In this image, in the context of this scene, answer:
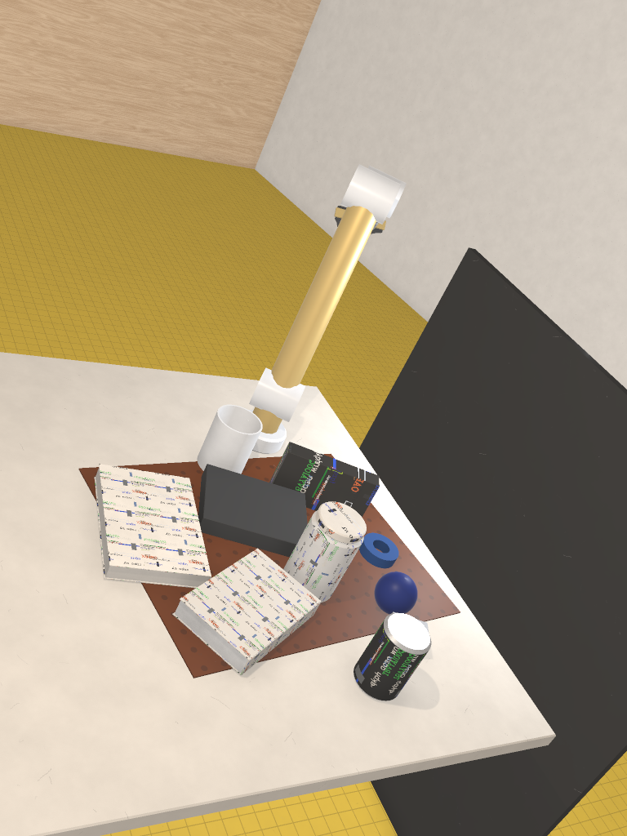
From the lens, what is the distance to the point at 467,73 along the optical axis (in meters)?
4.342

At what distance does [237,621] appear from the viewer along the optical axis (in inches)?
48.26

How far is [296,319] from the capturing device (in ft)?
5.218

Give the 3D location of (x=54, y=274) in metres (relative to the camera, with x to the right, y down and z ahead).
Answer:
(-0.992, -0.549, 3.389)

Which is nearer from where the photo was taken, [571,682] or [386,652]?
[386,652]

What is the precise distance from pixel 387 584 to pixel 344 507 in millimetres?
147

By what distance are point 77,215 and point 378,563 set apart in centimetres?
289.7

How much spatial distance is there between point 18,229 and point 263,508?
2.546 meters

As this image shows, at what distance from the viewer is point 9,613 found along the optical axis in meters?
1.123

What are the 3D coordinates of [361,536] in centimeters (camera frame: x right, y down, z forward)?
(7.1, 17.6, 131.4)

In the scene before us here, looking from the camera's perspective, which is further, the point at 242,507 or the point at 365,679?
the point at 242,507

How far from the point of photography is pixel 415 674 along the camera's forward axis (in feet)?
4.385

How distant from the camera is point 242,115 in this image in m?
5.228

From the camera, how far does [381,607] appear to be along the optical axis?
1401 millimetres

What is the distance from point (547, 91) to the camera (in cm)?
403.0

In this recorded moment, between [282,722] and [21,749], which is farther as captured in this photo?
[282,722]

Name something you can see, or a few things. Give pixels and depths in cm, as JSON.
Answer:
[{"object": "box", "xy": [251, 511], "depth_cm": 144.3}]

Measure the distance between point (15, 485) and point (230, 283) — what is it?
108.81 inches
